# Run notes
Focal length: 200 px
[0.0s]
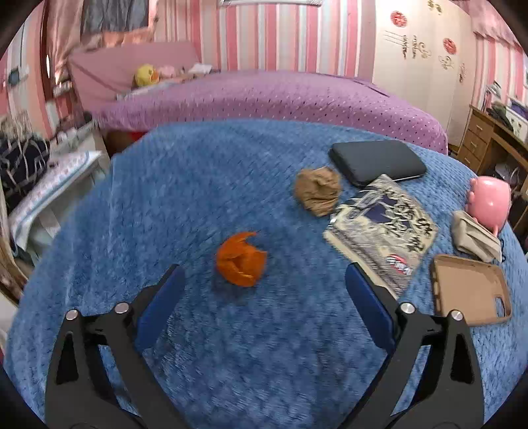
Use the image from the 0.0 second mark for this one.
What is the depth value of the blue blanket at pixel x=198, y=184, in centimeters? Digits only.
21
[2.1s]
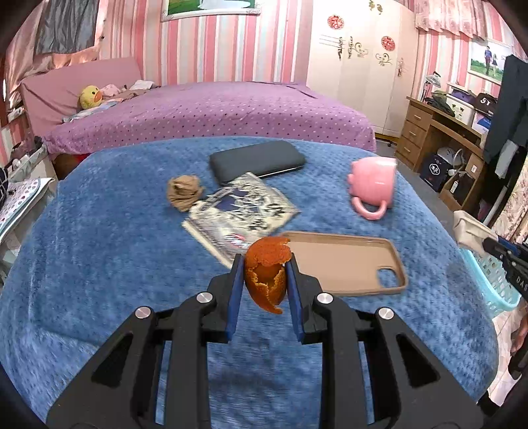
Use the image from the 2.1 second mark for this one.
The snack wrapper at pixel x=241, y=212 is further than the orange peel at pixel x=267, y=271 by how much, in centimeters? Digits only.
14
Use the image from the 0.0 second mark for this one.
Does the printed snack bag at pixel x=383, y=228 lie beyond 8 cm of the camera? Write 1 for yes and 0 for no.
1
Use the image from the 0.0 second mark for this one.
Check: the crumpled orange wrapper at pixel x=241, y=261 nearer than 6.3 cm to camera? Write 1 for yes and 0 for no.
0
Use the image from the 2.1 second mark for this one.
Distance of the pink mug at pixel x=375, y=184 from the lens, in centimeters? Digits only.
25
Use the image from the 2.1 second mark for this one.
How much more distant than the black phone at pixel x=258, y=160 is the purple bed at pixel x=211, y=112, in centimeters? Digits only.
51
